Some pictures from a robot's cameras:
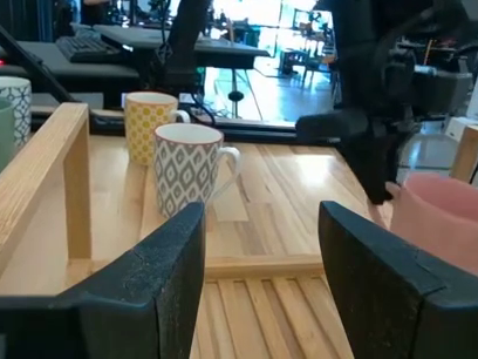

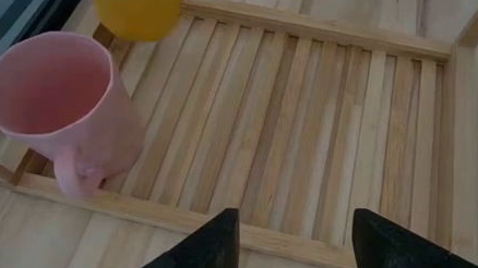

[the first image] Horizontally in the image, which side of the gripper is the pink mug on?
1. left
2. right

2

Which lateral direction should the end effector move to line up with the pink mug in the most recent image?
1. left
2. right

1

